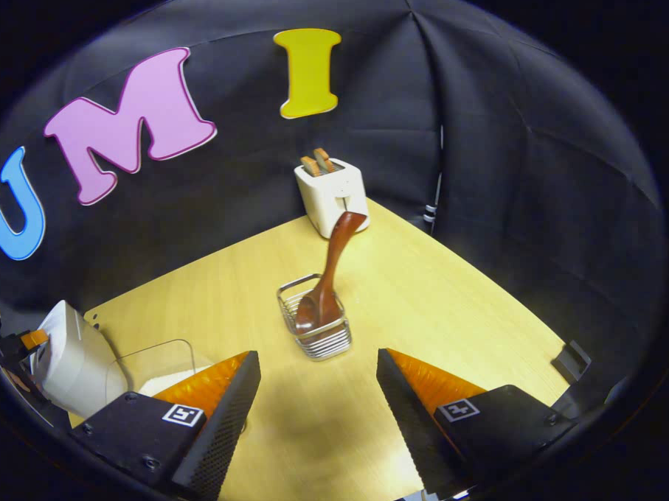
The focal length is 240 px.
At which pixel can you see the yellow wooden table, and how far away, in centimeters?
[426, 302], 37.4 centimeters

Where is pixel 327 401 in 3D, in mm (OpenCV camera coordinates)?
(-3, 230, 260)

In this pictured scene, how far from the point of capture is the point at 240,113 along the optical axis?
408 mm

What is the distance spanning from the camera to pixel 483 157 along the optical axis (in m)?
0.502

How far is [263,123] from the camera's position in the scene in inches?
18.06

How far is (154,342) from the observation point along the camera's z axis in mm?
368

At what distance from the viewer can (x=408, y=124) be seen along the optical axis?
56.8 centimetres

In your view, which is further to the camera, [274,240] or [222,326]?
[274,240]

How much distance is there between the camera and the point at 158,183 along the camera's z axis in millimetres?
400

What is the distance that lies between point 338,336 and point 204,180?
0.471 meters

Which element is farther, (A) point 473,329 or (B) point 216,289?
(B) point 216,289

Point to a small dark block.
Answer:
(570, 351)

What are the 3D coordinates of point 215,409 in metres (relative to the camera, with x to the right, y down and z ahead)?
(-0.047, 0.075, 0.068)

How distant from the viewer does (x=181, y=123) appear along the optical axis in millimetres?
338

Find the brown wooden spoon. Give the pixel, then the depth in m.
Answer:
(331,269), 0.285 m

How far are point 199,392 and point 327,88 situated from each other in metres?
0.668

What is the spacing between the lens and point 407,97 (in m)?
0.511

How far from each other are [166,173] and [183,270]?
12.56 inches

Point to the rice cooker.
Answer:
(71, 361)

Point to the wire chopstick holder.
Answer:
(316, 332)

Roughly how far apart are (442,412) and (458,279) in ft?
1.259

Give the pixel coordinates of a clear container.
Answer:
(151,359)

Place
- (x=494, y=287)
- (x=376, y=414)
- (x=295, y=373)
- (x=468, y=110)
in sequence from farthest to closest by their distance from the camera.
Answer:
(x=468, y=110) > (x=494, y=287) > (x=295, y=373) > (x=376, y=414)
